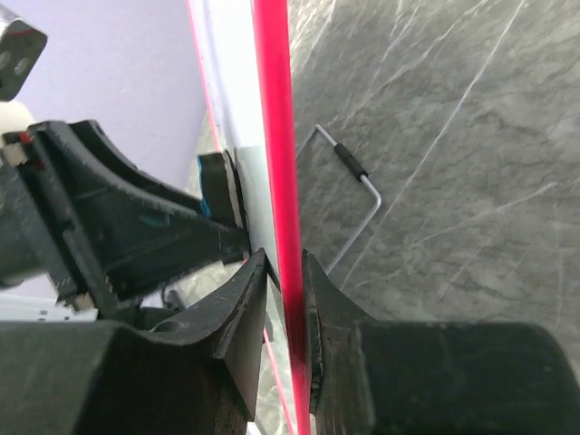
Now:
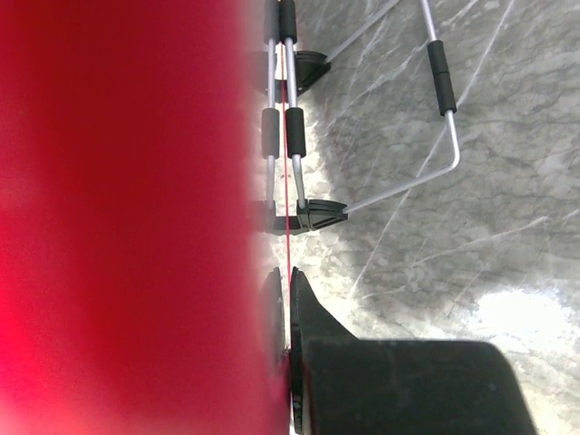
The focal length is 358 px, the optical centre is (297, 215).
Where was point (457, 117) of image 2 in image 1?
[470, 95]
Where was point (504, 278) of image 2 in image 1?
[505, 252]
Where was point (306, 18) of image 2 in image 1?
[342, 26]
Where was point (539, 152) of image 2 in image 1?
[551, 118]
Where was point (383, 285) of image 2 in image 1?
[378, 271]
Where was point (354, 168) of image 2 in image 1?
[366, 155]
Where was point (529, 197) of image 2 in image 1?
[538, 164]
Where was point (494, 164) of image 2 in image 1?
[504, 135]
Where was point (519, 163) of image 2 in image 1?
[530, 131]
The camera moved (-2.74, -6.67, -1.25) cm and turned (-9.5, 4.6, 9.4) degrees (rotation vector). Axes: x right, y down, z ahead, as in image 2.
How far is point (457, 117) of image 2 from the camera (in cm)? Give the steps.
In image 1: (470, 95)
Lens distortion: small
Without the rotation = (470, 95) rotated by (9.5, -4.6, -9.4) degrees = (420, 4)
Parallax in y = 4 - 117 = -113 px
Pixels from centre = 4 - 215 = -211 px
Depth = (focal length * move down - pixels from centre * move ahead) / parallax = (358 * (-6.67) - (-211) * (-1.25)) / (-113) = (-2387.86 - 263.75) / (-113) = -2651.61 / (-113) = 23.5 cm
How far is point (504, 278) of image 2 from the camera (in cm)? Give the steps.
In image 1: (505, 252)
Lens distortion: small
Without the rotation = (505, 252) rotated by (9.5, -4.6, -9.4) degrees = (467, 162)
Parallax in y = 162 - 278 = -116 px
Pixels from centre = 162 - 215 = -53 px
Depth = (focal length * move down - pixels from centre * move ahead) / parallax = (358 * (-6.67) - (-53) * (-1.25)) / (-116) = (-2387.86 - 66.25) / (-116) = -2454.11 / (-116) = 21.2 cm
